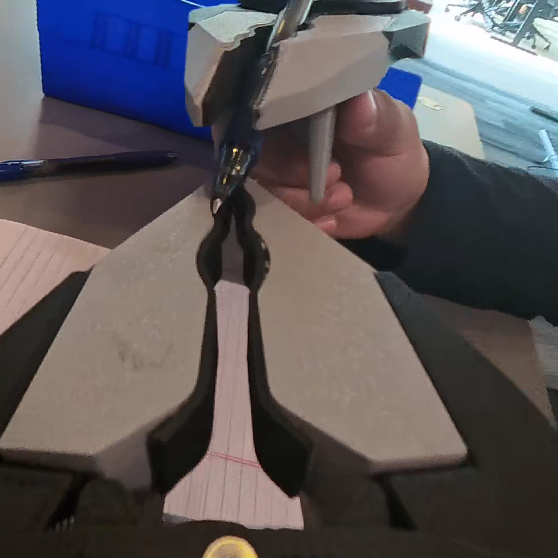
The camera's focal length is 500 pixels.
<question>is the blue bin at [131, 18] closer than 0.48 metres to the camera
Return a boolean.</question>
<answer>true</answer>
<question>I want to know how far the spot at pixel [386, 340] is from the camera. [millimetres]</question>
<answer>85 millimetres</answer>
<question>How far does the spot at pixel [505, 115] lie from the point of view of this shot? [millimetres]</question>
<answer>3521 millimetres</answer>
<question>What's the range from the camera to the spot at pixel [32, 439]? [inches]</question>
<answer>2.6 inches</answer>
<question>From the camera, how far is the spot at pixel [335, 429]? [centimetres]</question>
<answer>7.1 centimetres</answer>
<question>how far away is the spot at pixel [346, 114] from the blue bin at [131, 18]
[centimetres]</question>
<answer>20.1 centimetres</answer>
